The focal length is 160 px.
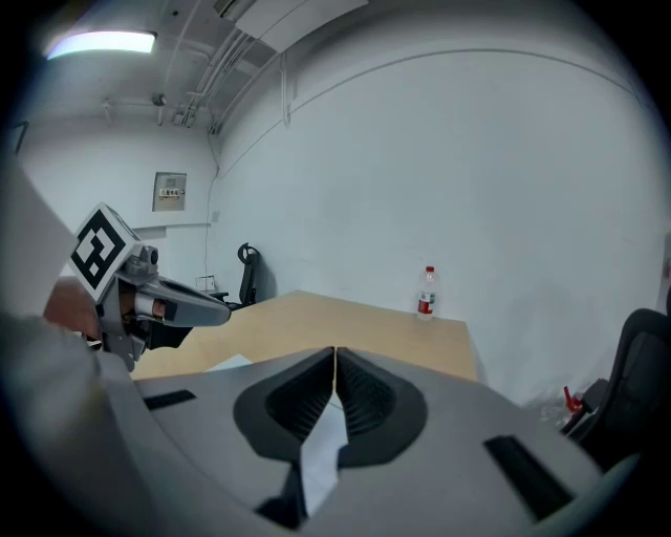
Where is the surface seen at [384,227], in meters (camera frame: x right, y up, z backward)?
(0.213, 0.191, -0.704)

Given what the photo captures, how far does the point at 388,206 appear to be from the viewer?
0.675m

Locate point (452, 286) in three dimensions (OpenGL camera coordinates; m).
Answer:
(0.475, -0.077, -0.574)

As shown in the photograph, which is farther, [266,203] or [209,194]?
[209,194]

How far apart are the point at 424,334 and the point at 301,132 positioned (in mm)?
1362

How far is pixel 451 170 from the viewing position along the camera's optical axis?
0.500m

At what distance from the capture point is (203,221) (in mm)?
1797

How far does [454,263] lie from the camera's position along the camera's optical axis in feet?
1.834

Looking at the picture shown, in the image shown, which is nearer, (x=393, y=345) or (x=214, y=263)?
(x=393, y=345)

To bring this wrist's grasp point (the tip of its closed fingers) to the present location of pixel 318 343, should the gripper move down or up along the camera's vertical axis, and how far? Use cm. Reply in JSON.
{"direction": "down", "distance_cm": 19.8}

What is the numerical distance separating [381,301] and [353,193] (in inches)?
22.21

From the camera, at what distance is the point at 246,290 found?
1.132 meters

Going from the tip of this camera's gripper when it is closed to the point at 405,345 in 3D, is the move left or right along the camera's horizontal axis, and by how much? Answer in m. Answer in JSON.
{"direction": "right", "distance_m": 0.226}

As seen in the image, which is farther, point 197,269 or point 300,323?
point 197,269

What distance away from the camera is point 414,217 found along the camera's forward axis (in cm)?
62.1

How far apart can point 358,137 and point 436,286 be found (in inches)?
32.45

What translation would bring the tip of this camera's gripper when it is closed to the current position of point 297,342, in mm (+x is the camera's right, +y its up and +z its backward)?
(-133, -200, -394)

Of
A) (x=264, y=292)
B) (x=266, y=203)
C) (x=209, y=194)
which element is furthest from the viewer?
(x=209, y=194)

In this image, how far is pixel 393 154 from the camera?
0.614 m

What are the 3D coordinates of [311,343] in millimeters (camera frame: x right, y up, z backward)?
(-89, -252, -496)

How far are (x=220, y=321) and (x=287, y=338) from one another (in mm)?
412

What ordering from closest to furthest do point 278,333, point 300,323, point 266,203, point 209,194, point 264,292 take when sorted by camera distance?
point 278,333 < point 300,323 < point 266,203 < point 264,292 < point 209,194

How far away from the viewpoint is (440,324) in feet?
1.844

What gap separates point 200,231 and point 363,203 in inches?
91.97

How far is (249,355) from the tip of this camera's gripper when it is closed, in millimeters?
463

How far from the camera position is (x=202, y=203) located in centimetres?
174.1

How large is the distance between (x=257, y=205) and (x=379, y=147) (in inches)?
43.17
